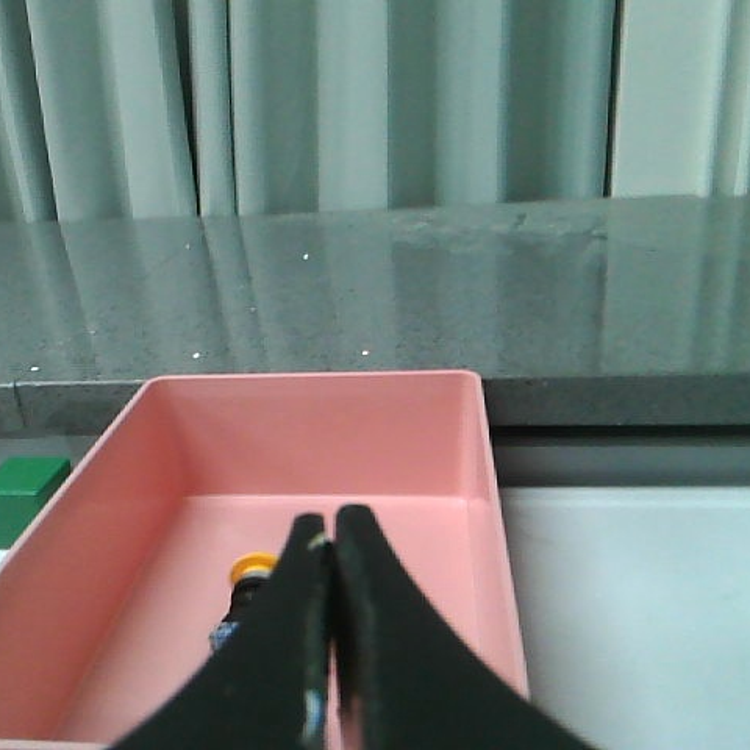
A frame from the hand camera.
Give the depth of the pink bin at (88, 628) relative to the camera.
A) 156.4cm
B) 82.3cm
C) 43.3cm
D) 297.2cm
C) 43.3cm
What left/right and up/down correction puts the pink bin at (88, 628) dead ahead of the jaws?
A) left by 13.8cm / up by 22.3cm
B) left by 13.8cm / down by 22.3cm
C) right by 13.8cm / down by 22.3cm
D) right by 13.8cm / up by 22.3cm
B) left by 13.8cm / down by 22.3cm
